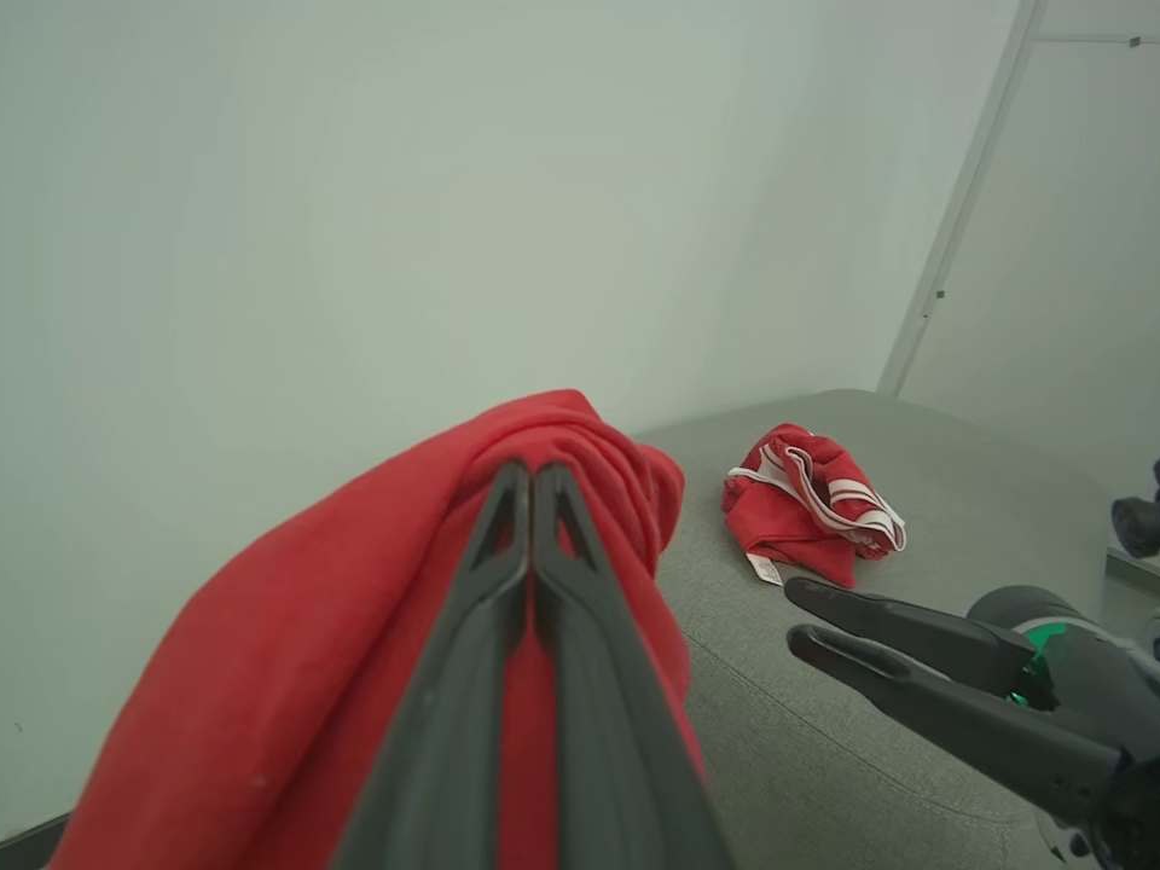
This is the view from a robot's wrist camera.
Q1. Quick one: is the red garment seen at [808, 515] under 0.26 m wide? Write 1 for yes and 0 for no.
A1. 1

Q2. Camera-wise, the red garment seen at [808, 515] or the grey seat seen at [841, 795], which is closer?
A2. grey seat

